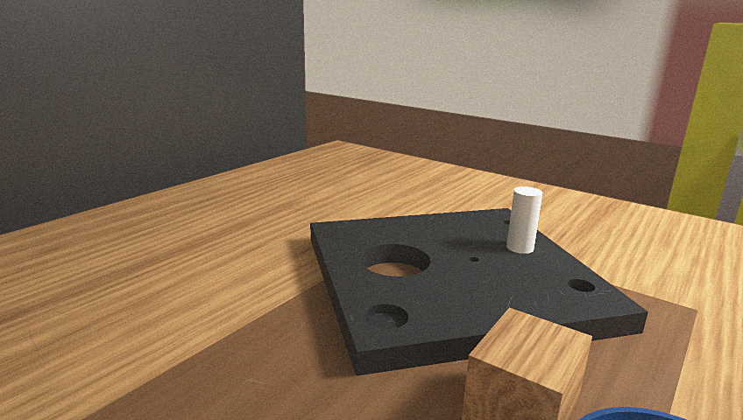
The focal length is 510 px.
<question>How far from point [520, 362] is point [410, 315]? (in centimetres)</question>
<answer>8.8</answer>
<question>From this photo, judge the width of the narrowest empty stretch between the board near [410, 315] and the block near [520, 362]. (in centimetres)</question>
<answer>1.2</answer>
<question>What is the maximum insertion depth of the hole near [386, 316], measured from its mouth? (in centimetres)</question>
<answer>0.6</answer>
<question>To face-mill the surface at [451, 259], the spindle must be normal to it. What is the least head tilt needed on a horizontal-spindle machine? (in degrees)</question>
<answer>90</answer>
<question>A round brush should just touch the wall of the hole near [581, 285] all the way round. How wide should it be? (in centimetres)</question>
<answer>1.8</answer>
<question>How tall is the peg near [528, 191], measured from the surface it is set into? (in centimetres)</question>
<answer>4.7</answer>
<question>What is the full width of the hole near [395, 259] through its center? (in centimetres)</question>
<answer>5.2</answer>
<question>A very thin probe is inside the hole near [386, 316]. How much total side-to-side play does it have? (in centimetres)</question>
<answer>2.7</answer>
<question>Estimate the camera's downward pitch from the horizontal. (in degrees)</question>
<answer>22</answer>
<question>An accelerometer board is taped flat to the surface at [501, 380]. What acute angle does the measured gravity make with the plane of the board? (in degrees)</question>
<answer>0</answer>
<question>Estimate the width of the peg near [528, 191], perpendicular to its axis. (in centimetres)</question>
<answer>2.1</answer>
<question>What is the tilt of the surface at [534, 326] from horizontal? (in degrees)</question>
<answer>0</answer>
